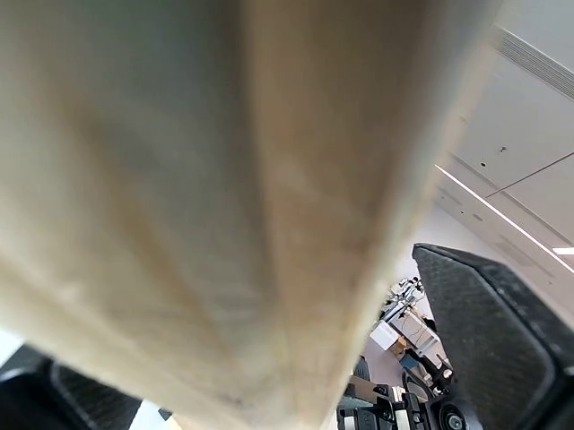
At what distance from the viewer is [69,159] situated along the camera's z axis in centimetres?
7.9

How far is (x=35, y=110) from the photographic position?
0.256 ft

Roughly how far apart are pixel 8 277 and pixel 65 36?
0.072 meters

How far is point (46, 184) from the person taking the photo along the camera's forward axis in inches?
3.10

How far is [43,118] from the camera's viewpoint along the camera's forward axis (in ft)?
0.258

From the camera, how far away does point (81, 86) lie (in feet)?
0.258

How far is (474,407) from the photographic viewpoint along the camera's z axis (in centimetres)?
6.4

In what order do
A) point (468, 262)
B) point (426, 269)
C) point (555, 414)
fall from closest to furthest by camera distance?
point (555, 414) < point (468, 262) < point (426, 269)

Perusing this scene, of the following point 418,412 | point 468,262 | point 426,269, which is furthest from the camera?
point 418,412

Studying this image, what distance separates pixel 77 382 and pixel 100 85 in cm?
7.8

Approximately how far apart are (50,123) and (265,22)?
0.077 metres

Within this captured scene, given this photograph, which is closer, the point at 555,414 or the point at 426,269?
the point at 555,414

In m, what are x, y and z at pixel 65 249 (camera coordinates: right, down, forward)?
(-0.068, 0.005, 0.080)

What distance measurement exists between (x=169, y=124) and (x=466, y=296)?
96 millimetres

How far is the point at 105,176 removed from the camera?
0.263ft

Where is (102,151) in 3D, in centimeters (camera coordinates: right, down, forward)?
(-5.7, -2.4, 8.0)

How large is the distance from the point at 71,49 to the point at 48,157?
0.032 m

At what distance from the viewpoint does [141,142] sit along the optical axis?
8.1cm

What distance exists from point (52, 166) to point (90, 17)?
0.044 m

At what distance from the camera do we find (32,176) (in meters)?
0.079

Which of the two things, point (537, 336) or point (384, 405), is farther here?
point (384, 405)

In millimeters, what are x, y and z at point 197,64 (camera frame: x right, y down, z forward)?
(-30, -51, 83)

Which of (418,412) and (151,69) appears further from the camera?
(418,412)
